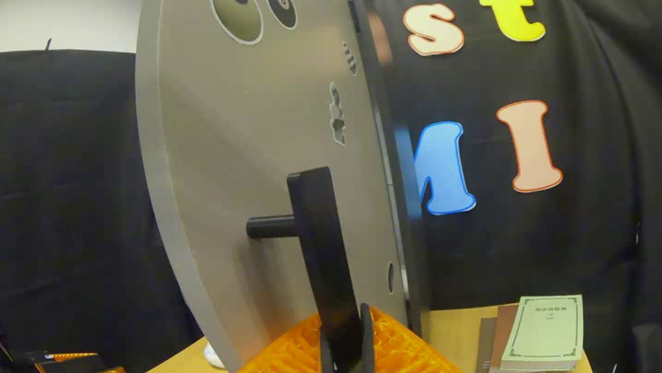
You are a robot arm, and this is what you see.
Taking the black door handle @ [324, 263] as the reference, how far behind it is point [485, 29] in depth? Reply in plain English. 64.8 cm farther.
